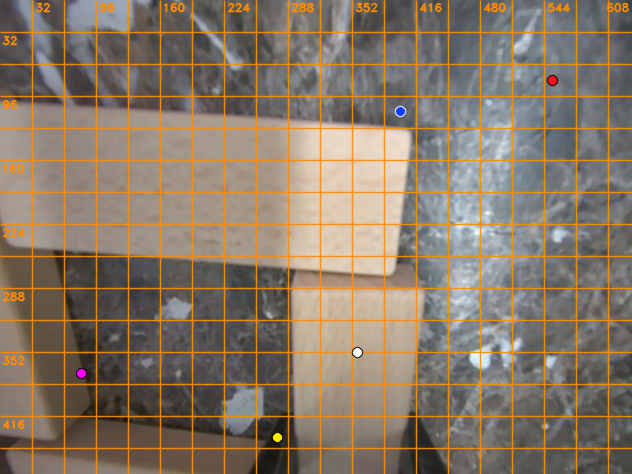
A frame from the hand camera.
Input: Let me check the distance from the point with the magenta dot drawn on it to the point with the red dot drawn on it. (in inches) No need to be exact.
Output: 6
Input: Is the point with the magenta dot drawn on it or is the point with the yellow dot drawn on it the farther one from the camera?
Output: point with the magenta dot drawn on it
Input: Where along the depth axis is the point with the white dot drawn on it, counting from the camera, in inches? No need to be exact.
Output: 3
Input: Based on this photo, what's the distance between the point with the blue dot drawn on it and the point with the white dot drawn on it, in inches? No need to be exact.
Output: 2
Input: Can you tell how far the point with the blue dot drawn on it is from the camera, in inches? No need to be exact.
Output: 3
